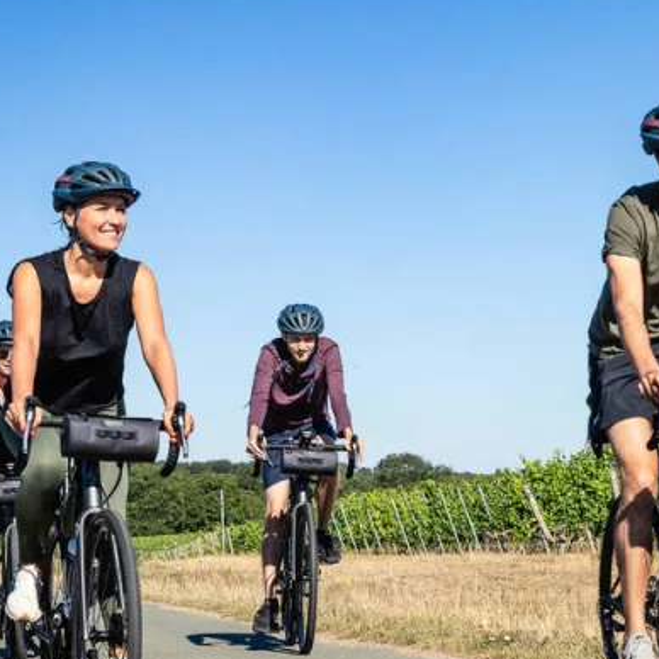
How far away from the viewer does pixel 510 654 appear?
7.15m

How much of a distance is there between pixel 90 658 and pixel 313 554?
3645 millimetres

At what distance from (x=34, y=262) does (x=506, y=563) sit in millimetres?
26487

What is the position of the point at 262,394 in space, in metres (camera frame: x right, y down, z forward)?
(-0.45, 0.44, 8.72)

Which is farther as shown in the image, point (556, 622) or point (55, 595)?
point (556, 622)

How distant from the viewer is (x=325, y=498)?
8.62 m

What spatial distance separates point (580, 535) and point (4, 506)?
124 ft

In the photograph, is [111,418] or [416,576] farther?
[416,576]

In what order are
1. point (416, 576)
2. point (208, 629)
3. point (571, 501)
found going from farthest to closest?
1. point (571, 501)
2. point (416, 576)
3. point (208, 629)

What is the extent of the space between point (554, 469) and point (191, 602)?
31.9 meters

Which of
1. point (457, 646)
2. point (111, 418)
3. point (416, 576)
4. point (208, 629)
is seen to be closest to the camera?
point (111, 418)

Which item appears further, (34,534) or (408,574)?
(408,574)

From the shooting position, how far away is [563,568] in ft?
85.2

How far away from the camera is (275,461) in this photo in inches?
340

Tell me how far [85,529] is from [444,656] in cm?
354

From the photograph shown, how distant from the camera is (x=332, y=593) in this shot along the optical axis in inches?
548

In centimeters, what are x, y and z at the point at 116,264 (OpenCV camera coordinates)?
(-86, -26, 523)

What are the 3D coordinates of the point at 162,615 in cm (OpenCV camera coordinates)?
(-163, 279, 1244)

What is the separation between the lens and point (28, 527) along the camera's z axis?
5.17 meters

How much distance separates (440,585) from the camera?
60.1 feet

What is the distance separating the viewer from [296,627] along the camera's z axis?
8.47m

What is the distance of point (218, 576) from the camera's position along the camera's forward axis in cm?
1955

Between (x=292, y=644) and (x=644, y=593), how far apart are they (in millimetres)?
4235
